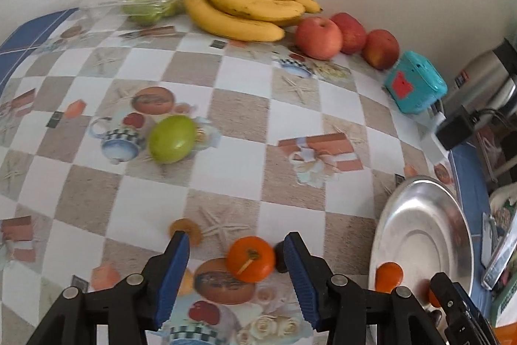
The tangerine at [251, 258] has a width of 1.4 in.
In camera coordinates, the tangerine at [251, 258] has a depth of 6.1 in.
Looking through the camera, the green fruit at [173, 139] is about 7.3 in away.
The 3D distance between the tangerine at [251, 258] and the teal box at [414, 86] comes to 13.4 in.
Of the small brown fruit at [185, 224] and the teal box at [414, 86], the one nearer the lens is the small brown fruit.
